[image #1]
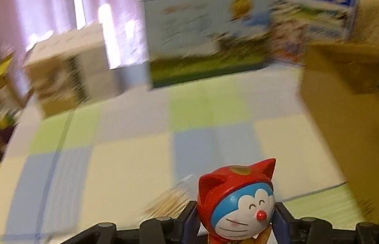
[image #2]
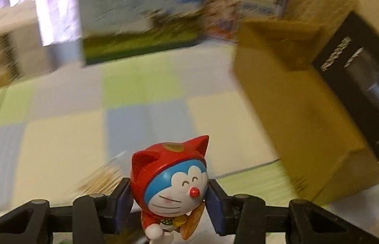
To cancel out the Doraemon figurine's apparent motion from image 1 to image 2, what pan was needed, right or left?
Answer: left
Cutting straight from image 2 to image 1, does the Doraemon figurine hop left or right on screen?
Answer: right
